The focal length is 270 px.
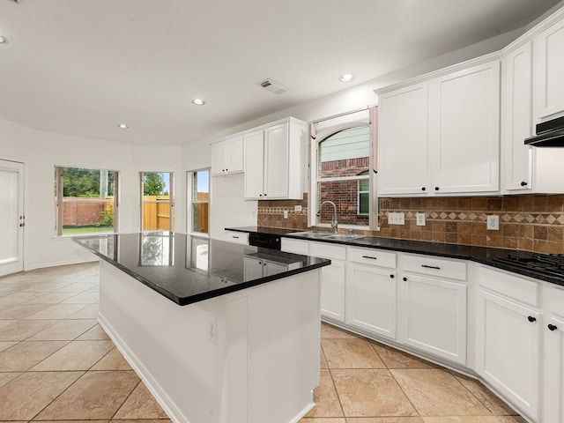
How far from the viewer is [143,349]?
6.48 ft

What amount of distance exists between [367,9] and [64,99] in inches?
155

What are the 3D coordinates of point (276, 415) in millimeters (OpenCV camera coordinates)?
(-30, 1085, 1453)

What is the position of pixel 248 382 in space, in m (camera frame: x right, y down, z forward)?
(-0.16, 0.82, 1.31)

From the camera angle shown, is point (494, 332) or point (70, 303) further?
point (70, 303)

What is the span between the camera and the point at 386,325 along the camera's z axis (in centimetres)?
238

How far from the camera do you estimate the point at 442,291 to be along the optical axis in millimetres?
2074

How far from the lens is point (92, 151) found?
5.85 metres

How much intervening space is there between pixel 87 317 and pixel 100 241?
1.24 metres

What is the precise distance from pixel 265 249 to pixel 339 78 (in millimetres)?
2209

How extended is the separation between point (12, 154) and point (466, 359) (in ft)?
22.7

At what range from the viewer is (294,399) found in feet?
5.17

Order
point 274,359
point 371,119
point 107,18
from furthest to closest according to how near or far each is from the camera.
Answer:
point 371,119, point 107,18, point 274,359

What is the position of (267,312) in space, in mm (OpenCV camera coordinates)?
(-75, 518, 1401)

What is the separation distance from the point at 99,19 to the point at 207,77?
112cm

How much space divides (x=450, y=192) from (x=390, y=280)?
0.89 m

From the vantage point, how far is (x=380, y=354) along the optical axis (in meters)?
2.35

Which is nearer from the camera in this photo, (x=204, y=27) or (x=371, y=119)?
(x=204, y=27)

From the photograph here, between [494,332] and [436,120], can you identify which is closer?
[494,332]

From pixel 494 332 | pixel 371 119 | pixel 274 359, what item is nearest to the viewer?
pixel 274 359

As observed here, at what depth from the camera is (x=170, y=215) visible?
6430 mm

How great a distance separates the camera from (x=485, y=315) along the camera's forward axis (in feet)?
6.03

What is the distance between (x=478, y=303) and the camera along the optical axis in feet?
6.20
